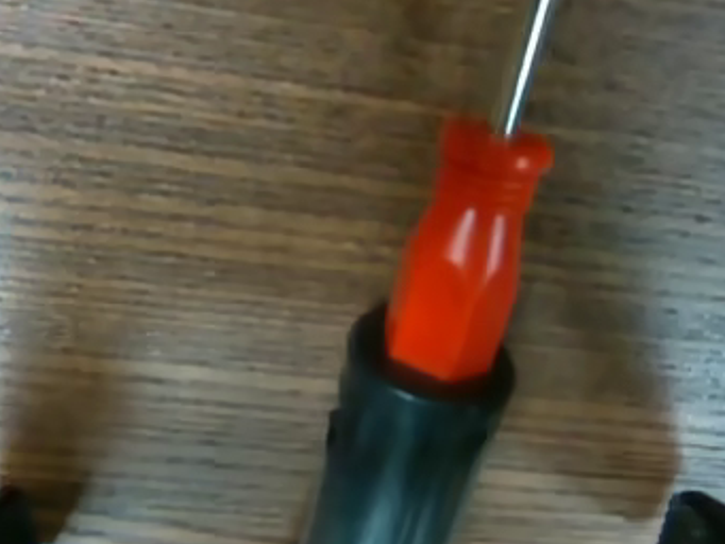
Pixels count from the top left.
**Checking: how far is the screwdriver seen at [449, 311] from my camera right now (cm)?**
Somewhere near 6.5 cm.

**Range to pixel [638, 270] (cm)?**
7.7 cm from the camera.

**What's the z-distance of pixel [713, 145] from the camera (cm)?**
I'd say 7.0 cm.

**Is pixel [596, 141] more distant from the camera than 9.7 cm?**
No.

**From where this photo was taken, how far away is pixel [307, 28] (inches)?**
That's 2.5 in.

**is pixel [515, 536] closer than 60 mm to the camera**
No.

